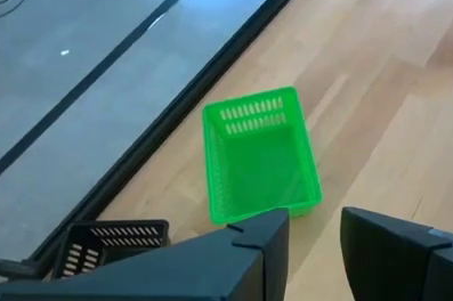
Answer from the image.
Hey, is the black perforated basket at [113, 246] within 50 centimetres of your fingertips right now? Yes.
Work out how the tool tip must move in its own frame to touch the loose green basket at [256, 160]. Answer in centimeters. It's 4.2 centimetres to the left, 9.3 centimetres down and 32.4 centimetres forward in the gripper's frame.
